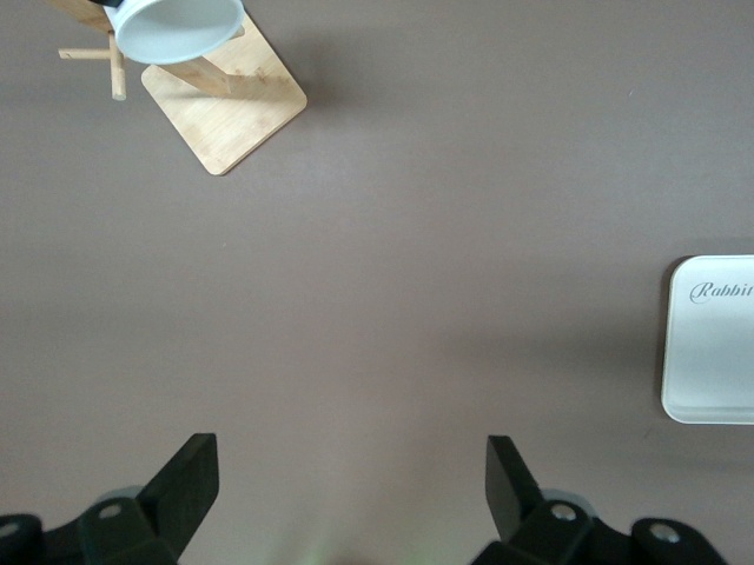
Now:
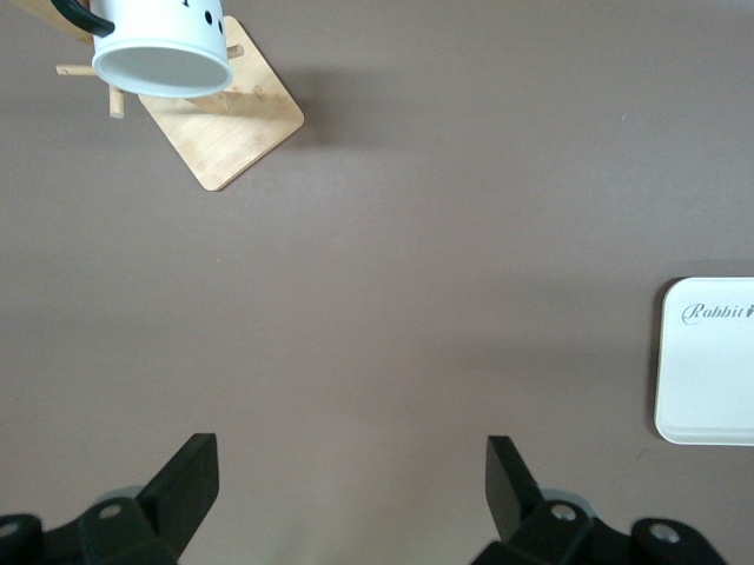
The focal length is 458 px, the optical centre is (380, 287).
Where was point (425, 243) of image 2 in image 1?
[430, 224]
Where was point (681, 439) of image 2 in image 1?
[688, 418]
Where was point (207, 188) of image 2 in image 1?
[212, 173]
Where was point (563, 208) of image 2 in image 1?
[569, 188]
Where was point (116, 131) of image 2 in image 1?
[120, 116]
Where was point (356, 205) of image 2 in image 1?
[360, 187]
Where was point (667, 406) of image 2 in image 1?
[674, 386]
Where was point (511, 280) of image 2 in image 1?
[517, 261]
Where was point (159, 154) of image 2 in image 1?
[163, 139]
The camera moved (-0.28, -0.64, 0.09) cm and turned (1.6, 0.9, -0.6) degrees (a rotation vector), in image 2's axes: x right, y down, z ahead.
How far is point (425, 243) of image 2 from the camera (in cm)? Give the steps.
Same point in image 1: (430, 224)
Lens distortion: small
Corrected for the turn = (430, 224) rotated by (-1.6, -0.9, 0.6) degrees = (423, 238)
Shift in y = 238 - 243 = -5 px, too small to triangulate
Estimated depth ≈ 58.5 cm
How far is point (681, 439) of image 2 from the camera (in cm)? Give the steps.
Same point in image 1: (688, 418)
Lens distortion: small
Corrected for the turn = (688, 418) rotated by (-1.6, -0.9, 0.6) degrees = (679, 434)
Shift in y = 434 - 439 = -5 px, too small to triangulate
Estimated depth ≈ 58.8 cm
